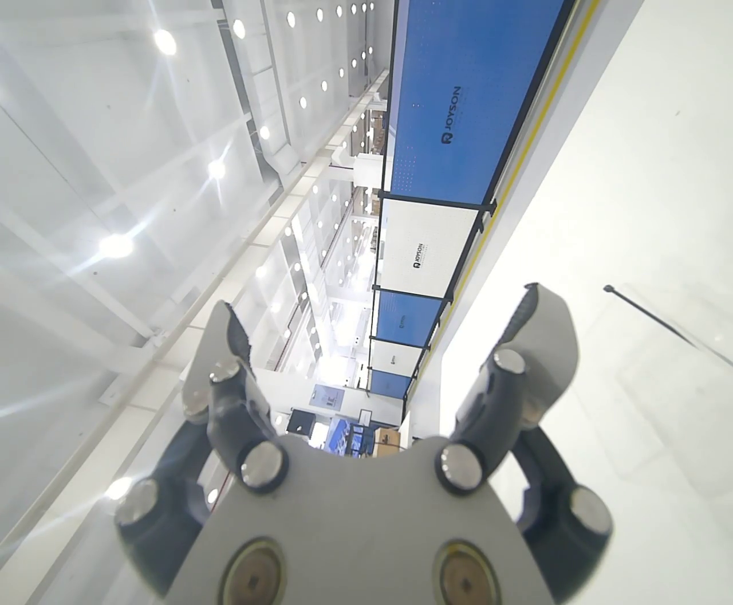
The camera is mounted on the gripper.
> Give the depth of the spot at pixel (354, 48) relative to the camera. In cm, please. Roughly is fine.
553 cm
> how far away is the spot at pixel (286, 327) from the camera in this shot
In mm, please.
5297 mm
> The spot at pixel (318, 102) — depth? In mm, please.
4798 mm
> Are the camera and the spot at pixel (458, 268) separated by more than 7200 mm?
no
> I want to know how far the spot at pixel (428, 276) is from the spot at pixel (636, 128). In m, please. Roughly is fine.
2.91 m
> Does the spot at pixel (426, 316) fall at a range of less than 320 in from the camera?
yes
